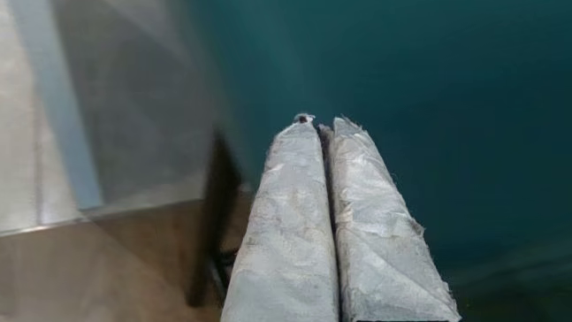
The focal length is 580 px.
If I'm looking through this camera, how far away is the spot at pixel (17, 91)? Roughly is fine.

43 inches

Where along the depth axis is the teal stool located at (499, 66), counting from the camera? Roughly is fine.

12 inches

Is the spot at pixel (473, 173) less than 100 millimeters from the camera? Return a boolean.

false

